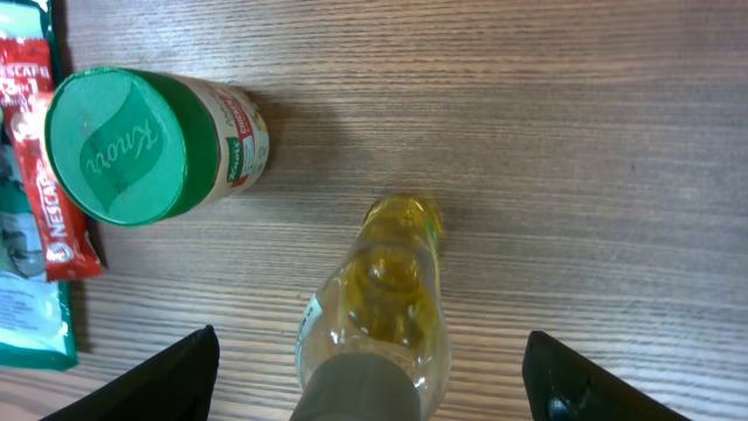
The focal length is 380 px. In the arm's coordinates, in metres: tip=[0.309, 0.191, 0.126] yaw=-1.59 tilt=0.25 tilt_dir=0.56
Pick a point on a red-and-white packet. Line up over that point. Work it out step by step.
Red-and-white packet: at (27, 87)
Spot straight below the gripper: (370, 343)
Error right in the picture ≈ -0.226 m
Error up in the picture ≈ 0.076 m
Picture right, in the arm's axes = (cos(yaw), sin(yaw)) = (cos(-1.59), sin(-1.59)) = (-0.019, -1.000)
Picture up, in the arm's axes = (-sin(yaw), cos(yaw)) = (1.000, -0.019)
Move = error right * picture right + error up * picture up = -0.226 * (-0.019, -1.000) + 0.076 * (1.000, -0.019) = (0.080, 0.225) m
Goal = tip + move = (0.309, 0.191) + (0.080, 0.225) = (0.389, 0.416) m
Distance to move = sqrt(0.080^2 + 0.225^2) = 0.239 m
Lined up before the move (within 0.02 m)? 0.239 >= 0.02, so no
